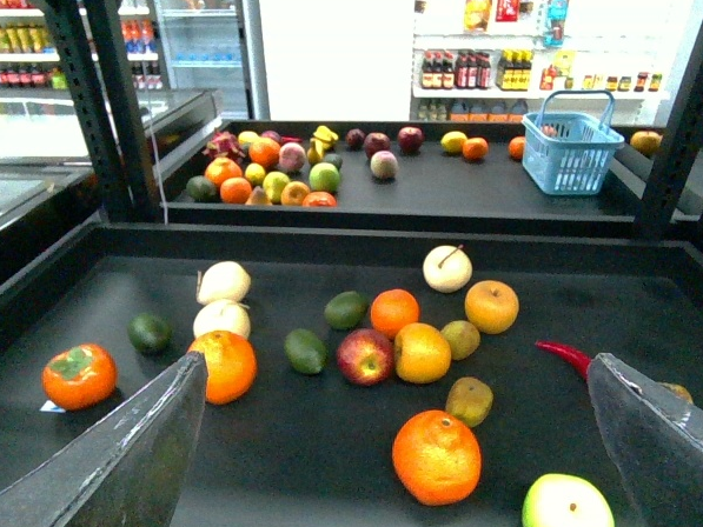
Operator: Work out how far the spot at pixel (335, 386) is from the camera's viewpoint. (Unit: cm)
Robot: 65.8 cm.
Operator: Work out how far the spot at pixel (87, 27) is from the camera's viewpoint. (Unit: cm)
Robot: 86.9 cm.
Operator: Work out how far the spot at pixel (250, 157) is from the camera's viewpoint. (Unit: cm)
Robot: 147.6 cm.
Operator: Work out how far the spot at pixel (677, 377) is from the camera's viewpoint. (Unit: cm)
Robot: 67.8 cm.
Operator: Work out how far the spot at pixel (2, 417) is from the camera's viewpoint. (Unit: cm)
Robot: 62.8 cm.
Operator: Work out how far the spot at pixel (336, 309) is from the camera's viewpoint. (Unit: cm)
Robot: 75.9 cm.
